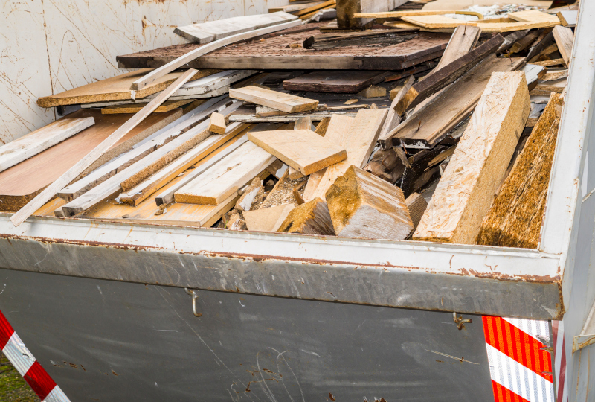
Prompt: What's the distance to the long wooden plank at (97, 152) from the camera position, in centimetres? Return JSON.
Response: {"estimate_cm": 292.5}

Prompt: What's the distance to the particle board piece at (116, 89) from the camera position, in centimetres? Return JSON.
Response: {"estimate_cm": 348.0}

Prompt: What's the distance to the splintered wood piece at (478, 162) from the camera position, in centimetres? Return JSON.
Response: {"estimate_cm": 245.2}

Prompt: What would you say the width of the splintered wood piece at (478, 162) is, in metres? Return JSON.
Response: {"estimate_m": 0.190}

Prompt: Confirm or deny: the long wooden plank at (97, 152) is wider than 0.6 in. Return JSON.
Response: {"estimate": true}

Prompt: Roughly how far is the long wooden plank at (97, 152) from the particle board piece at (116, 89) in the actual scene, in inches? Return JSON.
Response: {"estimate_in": 25.8}

